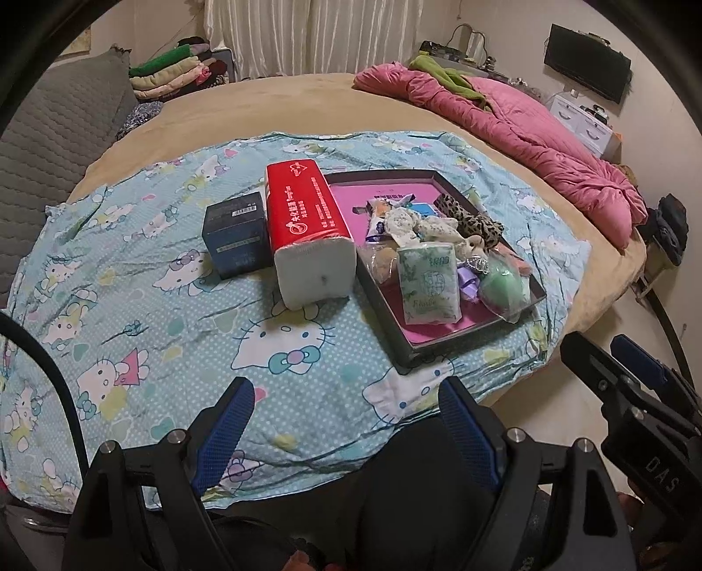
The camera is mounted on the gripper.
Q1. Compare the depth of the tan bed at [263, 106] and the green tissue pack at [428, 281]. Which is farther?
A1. the tan bed

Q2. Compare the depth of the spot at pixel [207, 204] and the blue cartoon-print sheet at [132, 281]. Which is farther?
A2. the spot at pixel [207, 204]

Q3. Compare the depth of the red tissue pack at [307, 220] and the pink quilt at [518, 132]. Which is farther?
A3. the pink quilt

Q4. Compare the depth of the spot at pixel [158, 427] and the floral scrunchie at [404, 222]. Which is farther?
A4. the floral scrunchie at [404, 222]

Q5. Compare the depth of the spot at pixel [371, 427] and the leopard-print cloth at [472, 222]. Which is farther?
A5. the leopard-print cloth at [472, 222]

